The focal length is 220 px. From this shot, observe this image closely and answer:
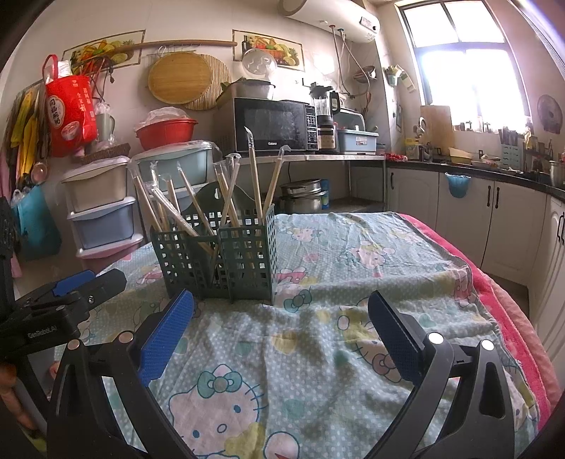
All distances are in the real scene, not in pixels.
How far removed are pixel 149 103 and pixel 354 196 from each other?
1.650 metres

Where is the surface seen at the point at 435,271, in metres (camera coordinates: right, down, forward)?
(0.257, 0.065, 0.289)

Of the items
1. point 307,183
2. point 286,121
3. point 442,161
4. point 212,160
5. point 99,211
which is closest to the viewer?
point 99,211

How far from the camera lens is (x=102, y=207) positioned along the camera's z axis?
0.636m

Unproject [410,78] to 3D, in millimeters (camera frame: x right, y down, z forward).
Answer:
(1223, -1450, 1381)

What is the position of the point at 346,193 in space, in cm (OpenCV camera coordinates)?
(56.4, -33.0, 176.4)

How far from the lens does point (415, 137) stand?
1.417 m

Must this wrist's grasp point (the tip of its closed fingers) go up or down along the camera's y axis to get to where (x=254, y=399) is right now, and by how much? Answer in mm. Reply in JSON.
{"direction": "down", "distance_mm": 103}

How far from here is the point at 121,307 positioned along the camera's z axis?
0.859ft

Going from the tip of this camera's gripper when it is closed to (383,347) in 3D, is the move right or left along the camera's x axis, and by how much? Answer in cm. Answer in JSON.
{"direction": "right", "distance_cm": 10.2}

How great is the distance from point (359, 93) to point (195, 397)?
83.57 inches

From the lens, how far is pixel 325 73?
1.405 metres

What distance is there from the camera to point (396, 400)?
0.381 feet

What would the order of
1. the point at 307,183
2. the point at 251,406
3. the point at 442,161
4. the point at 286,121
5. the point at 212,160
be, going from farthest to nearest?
the point at 442,161 → the point at 307,183 → the point at 286,121 → the point at 212,160 → the point at 251,406

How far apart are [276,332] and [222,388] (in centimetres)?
9.1

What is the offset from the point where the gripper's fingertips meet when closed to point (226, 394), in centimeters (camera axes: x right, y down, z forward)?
(-4.7, 10.4, 1.5)

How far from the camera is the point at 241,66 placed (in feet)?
3.505

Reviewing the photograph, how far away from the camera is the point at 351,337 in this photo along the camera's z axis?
0.666 feet

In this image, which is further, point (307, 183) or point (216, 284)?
point (307, 183)

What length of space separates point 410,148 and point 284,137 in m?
1.354

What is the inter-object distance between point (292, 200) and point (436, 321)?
38.10 inches

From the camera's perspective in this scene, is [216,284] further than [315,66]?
No

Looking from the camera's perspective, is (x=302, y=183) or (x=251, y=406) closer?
(x=251, y=406)

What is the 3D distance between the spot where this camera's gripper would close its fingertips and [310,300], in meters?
0.158

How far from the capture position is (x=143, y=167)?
69.9 centimetres

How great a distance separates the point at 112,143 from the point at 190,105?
0.517 metres

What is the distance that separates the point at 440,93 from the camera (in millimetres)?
1274
